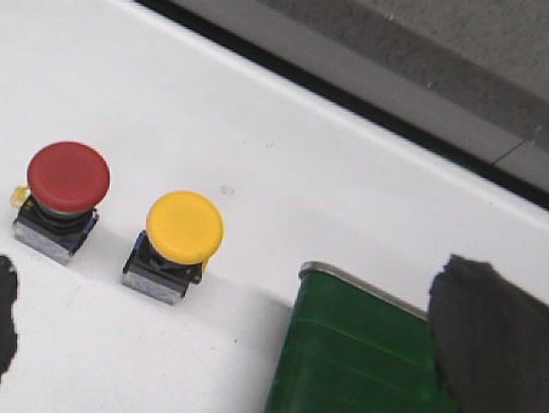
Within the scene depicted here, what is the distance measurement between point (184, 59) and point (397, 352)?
0.823ft

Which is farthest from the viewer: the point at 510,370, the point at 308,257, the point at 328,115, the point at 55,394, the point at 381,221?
the point at 328,115

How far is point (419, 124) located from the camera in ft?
1.533

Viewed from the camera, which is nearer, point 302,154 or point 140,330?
point 140,330

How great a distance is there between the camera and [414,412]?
11.62 inches

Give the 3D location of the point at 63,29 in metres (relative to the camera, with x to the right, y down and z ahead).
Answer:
(-0.147, -0.123, 0.401)

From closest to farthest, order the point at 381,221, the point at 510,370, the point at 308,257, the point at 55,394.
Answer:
the point at 510,370, the point at 55,394, the point at 308,257, the point at 381,221

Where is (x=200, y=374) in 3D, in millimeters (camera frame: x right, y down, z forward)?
(-41, 91, 331)

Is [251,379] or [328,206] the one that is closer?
[251,379]

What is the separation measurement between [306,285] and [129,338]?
101 mm

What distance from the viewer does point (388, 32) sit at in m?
0.390

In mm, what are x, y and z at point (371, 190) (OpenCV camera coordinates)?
(69, -12, 433)

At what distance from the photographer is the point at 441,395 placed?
0.305 metres

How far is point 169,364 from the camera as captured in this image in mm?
327

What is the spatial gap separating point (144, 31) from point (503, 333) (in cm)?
39.0

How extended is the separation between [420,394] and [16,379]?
7.78 inches

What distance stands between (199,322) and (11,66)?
204mm

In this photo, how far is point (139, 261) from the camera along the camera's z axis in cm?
30.9

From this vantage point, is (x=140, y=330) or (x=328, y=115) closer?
(x=140, y=330)

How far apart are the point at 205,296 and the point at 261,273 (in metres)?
0.039

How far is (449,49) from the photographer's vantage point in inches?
15.27

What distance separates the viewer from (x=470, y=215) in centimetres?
45.8

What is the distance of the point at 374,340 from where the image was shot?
0.303 metres
